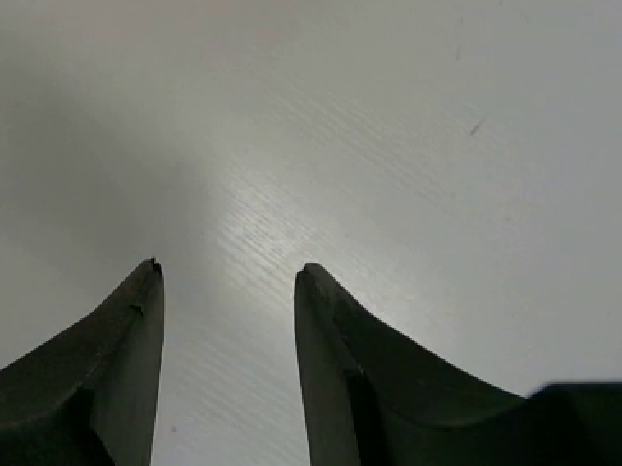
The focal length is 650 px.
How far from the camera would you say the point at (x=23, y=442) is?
That's 5.1 cm.
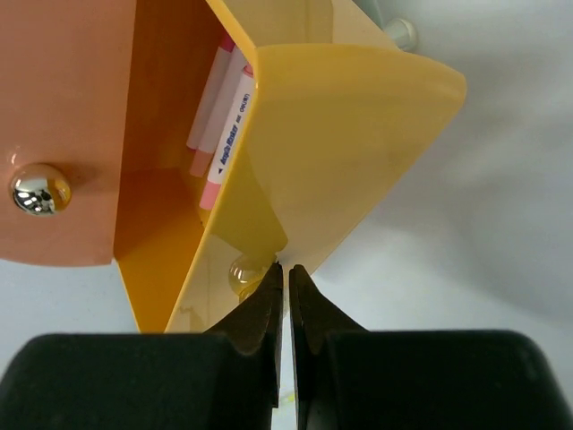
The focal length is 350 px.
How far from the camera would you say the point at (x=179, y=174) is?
That's 31.8 cm.
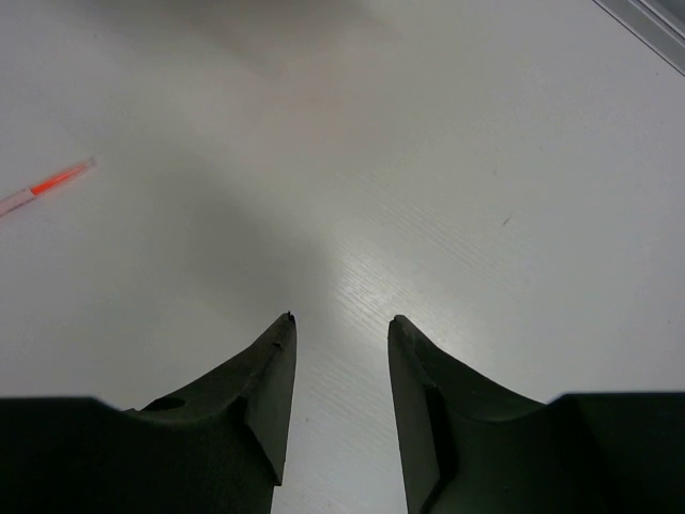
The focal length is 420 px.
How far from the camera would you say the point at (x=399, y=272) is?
That's 36.6 cm.
